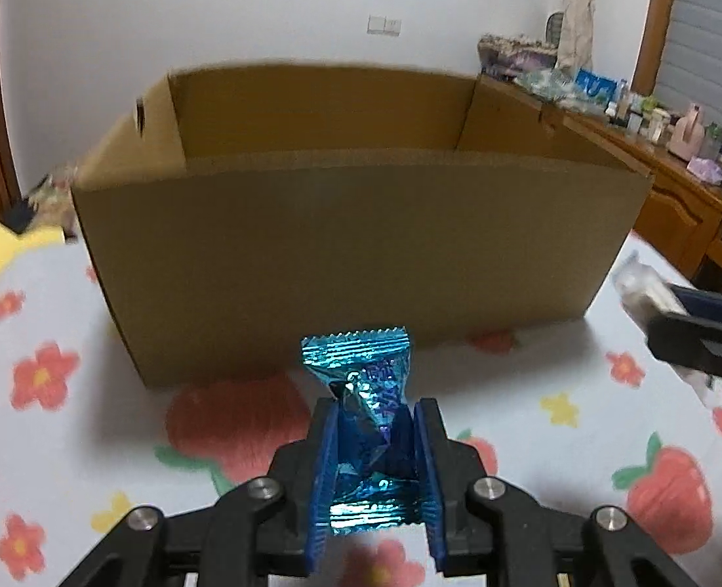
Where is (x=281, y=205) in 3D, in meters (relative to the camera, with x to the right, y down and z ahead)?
(-0.030, -0.033, 0.147)

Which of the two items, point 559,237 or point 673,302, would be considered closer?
point 673,302

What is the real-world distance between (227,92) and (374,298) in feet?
0.812

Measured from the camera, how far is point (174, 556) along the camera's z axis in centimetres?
6.1

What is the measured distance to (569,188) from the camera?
18.0 cm

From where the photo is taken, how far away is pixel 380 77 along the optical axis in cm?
34.3

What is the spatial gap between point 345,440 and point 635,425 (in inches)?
7.99

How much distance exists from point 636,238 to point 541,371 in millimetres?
297

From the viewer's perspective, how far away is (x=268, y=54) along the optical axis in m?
1.653

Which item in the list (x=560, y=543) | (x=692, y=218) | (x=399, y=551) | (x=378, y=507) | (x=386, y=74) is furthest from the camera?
(x=692, y=218)

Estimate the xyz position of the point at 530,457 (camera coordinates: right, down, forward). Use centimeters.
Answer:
(8.9, 8.6, 18.6)

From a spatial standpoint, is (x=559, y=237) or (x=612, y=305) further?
(x=612, y=305)

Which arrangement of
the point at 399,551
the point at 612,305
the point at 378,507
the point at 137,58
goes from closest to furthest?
the point at 378,507 → the point at 399,551 → the point at 612,305 → the point at 137,58

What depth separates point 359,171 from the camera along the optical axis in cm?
14.5

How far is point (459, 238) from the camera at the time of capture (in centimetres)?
18.5

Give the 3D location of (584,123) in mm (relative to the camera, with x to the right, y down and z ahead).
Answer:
(900, -703, 1356)

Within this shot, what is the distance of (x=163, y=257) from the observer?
146mm

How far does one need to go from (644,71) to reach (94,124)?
2653 millimetres

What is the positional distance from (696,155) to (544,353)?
1.583 metres

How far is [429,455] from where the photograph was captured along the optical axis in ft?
0.296

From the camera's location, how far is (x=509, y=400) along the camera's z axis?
0.215 m

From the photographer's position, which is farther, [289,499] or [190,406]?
[190,406]

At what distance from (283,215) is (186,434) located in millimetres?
120
